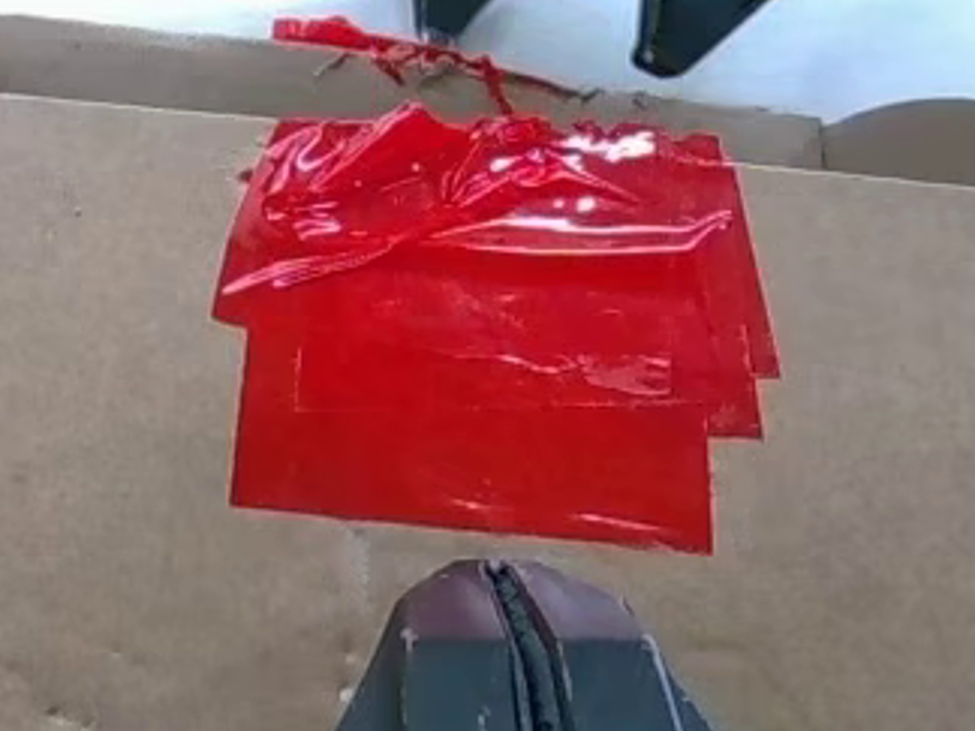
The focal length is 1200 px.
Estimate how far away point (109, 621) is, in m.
0.103
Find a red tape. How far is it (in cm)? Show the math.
Pixel: (510, 326)
Opposite edges: (219, 295), (776, 350)
Apparent size = √((776 - 219)² + (350 - 295)²) = 560 px
Real size ≈ 5.7 cm
Depth = focal length · real size / apparent size = 1200 · 5.7 / 560 = 12.2 cm
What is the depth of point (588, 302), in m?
0.122
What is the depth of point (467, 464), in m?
0.114
